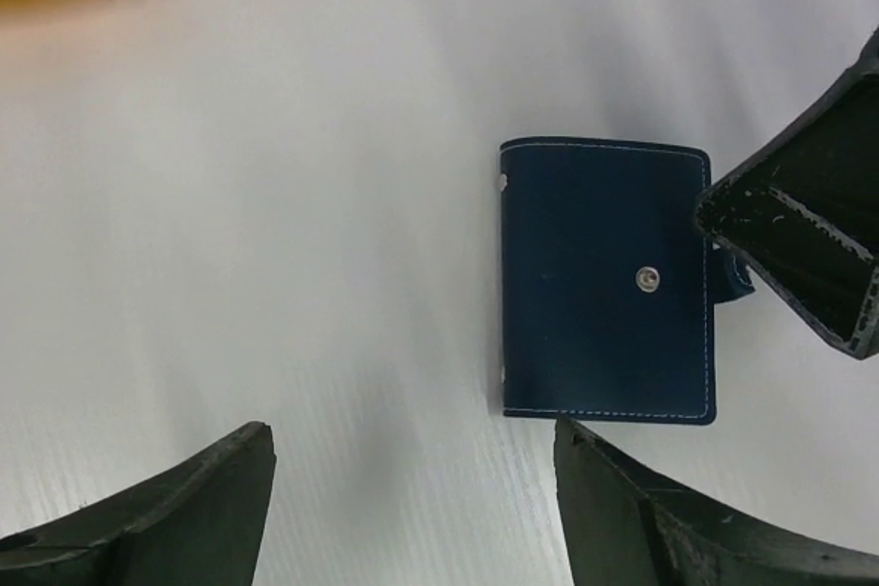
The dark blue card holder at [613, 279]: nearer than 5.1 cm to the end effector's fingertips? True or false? false
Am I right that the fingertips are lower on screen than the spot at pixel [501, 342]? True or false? true
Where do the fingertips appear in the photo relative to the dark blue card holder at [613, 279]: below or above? below
